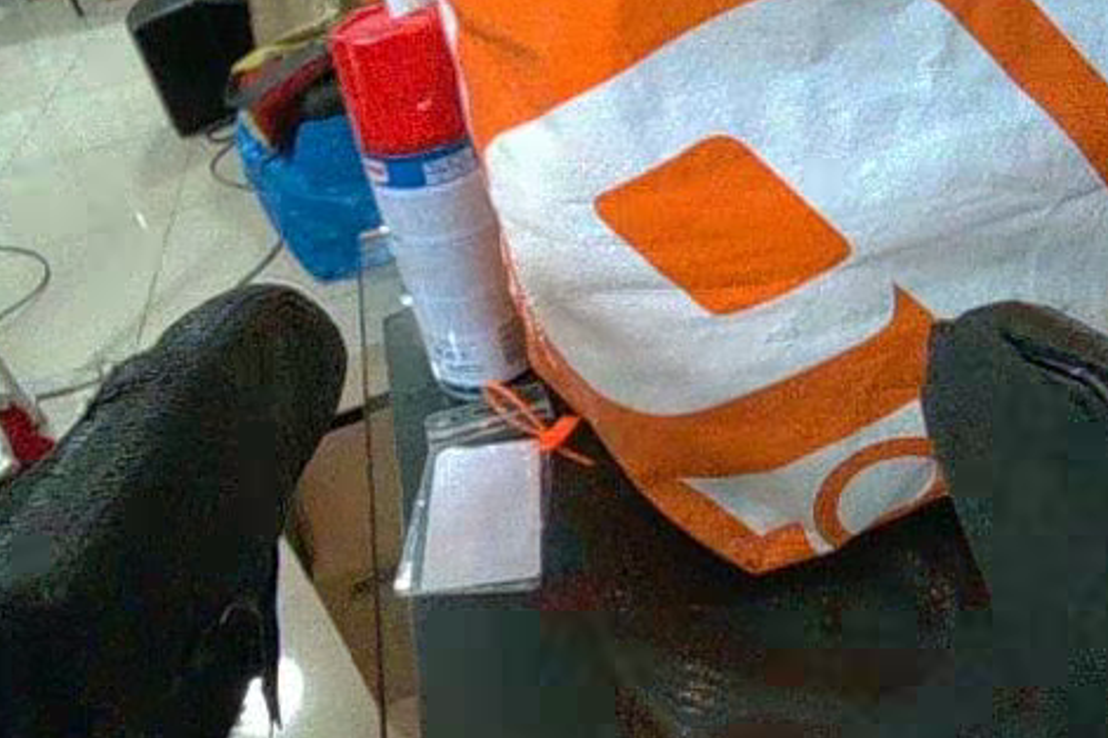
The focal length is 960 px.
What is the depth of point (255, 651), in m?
0.079
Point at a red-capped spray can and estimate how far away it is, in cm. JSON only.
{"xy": [394, 69], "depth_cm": 37.5}
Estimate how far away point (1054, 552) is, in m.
0.077
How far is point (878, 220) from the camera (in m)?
0.282
